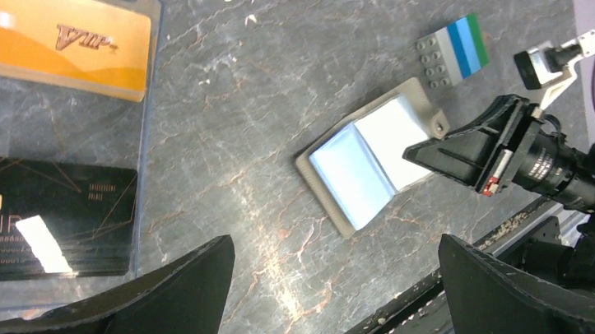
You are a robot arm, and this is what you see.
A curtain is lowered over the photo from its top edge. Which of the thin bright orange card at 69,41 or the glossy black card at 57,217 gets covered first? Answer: the thin bright orange card
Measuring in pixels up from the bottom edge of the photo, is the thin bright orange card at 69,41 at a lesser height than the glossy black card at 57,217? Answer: no
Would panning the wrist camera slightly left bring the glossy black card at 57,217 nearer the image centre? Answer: yes
